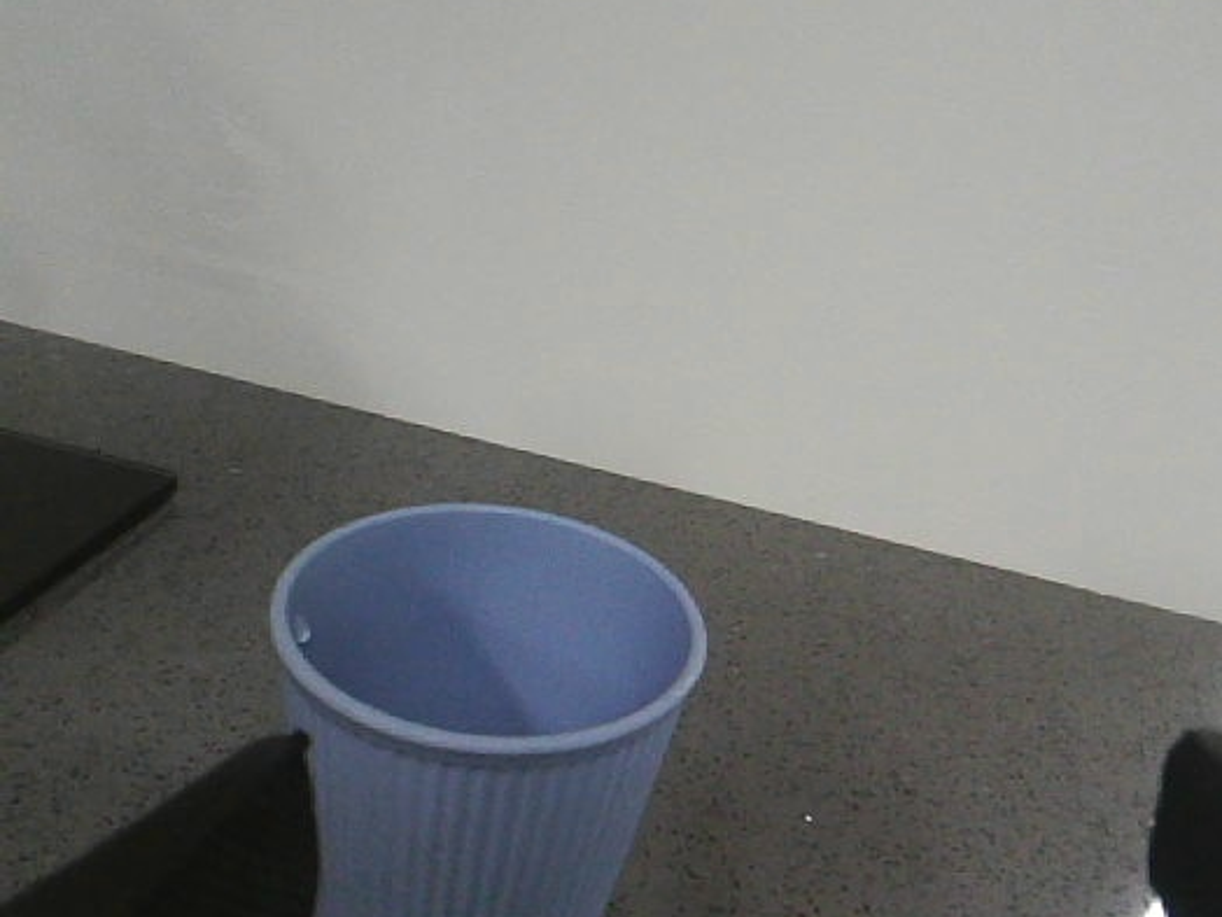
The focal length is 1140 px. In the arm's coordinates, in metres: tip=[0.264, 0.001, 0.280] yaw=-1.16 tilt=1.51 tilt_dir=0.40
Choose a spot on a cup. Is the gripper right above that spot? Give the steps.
Cup: pixel (479, 775)
Spot straight below the gripper: below the picture
Offset right in the picture ≈ -0.039 m
Offset up in the picture ≈ 0.067 m
Picture right, in the arm's axes = (cos(yaw), sin(yaw)) = (cos(-1.16), sin(-1.16)) = (0.399, -0.917)
Picture up, in the arm's axes = (-sin(yaw), cos(yaw)) = (0.917, 0.399)
Move = offset right × picture right + offset up × picture up = -0.039 × (0.399, -0.917) + 0.067 × (0.917, 0.399) = (0.046, 0.062) m
Target = tip + move = (0.264, 0.001) + (0.046, 0.062) = (0.310, 0.063) m
Distance to move = √(0.046² + 0.062²) = 0.077 m
Lined up (within 0.02 m)? 0.077 ≥ 0.02, so no
